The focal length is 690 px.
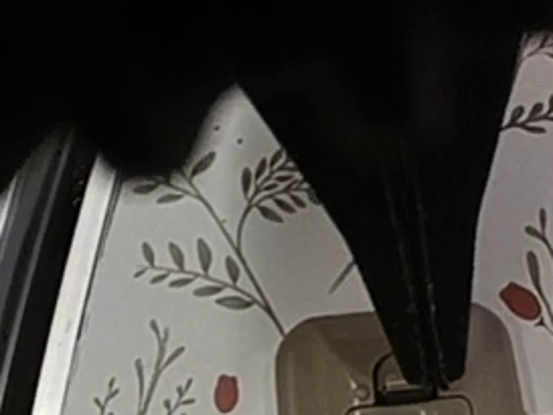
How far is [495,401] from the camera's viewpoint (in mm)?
123

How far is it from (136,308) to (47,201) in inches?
1.63

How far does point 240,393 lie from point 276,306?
0.85 inches

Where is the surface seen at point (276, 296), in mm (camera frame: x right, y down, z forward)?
(0, 20, 158)

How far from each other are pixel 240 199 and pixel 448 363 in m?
0.074

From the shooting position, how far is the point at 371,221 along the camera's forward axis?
0.321 ft

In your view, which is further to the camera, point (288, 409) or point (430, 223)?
point (288, 409)

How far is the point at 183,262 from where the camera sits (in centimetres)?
16.3

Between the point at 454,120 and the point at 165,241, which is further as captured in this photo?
the point at 165,241

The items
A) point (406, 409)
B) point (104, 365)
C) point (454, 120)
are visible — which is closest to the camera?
point (454, 120)

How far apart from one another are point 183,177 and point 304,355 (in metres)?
0.063

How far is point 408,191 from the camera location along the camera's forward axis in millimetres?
94

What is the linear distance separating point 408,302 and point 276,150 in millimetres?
78

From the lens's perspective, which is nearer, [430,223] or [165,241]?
[430,223]

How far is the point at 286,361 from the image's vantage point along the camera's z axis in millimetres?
133

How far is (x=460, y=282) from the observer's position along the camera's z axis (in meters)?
0.104

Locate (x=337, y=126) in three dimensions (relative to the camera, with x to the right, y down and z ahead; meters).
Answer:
(0.008, -0.011, 0.090)

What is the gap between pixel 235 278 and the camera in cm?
16.1

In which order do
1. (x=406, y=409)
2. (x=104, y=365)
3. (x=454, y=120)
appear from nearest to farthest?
1. (x=454, y=120)
2. (x=406, y=409)
3. (x=104, y=365)

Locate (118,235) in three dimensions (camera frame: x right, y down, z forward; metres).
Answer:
(-0.039, 0.007, 0.168)

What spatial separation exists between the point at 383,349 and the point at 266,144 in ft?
0.222

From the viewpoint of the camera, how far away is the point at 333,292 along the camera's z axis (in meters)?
0.156

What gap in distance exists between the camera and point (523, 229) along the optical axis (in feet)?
0.524
